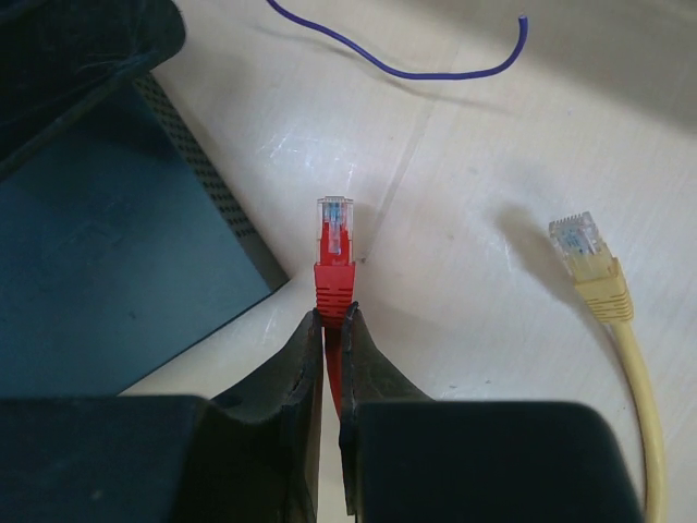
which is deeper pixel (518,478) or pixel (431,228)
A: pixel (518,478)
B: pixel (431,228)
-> B: pixel (431,228)
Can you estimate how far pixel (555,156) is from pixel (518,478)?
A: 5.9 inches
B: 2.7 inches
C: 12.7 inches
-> A: 5.9 inches
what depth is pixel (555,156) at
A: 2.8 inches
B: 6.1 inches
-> B: 6.1 inches
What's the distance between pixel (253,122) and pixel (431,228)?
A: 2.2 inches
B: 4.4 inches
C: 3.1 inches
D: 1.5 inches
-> C: 3.1 inches
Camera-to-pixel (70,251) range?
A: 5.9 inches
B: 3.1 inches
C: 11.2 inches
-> A: 5.9 inches
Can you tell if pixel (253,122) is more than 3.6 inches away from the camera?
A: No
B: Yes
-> B: Yes
